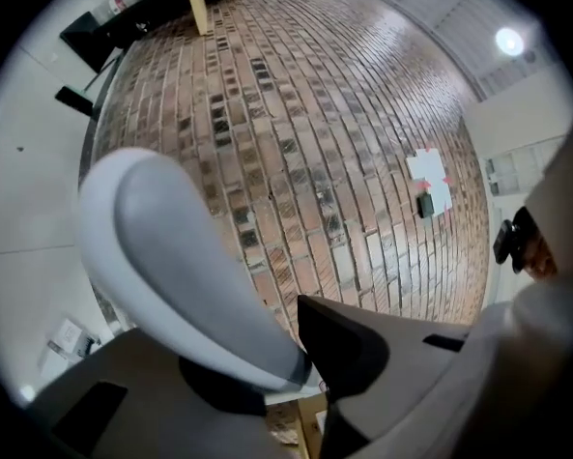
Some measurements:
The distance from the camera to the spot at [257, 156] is 386 mm.
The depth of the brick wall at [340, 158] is 414 mm.
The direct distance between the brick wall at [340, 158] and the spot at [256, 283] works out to 452 mm.
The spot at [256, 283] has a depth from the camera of 394 mm.
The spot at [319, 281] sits 415 mm from the camera.
